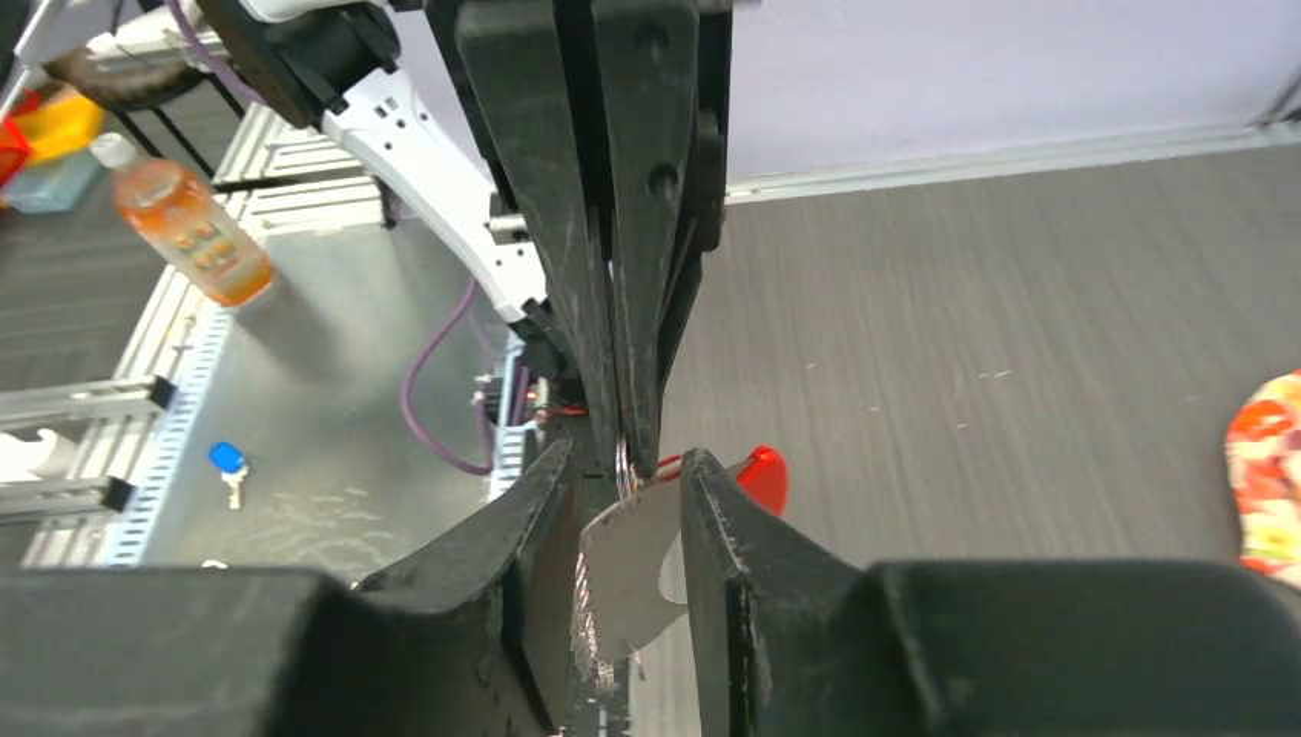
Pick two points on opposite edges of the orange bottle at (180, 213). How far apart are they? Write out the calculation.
Actual size ≈ 7.9 cm
Endpoints: (151, 245), (206, 187)
Size in the image = sqrt((206 - 151)^2 + (245 - 187)^2) = 80 px
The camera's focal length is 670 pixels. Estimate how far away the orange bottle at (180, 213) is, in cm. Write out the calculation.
Distance = focal length * actual size / size in the image = 670 * 7.9 / 80 = 66.2 cm
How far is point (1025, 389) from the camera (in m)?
0.57
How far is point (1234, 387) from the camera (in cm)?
54.8
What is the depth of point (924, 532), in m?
0.52
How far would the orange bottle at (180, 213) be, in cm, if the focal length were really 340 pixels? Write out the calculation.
Distance = focal length * actual size / size in the image = 340 * 7.9 / 80 = 33.6 cm
